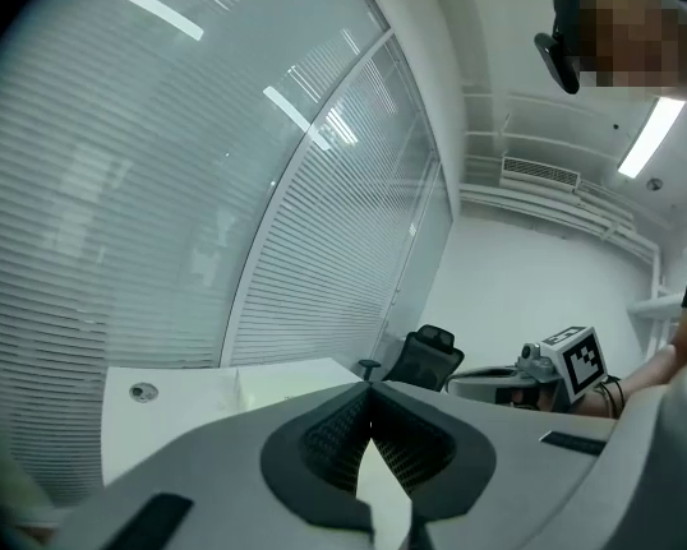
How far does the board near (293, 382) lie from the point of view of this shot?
56.4 centimeters
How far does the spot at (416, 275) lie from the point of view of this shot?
164.3 centimeters
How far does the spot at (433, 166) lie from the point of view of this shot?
136.2 centimeters
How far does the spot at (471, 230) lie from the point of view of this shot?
216.4 centimeters
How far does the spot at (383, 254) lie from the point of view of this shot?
112.4 centimeters
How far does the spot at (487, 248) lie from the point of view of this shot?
201.4 centimeters
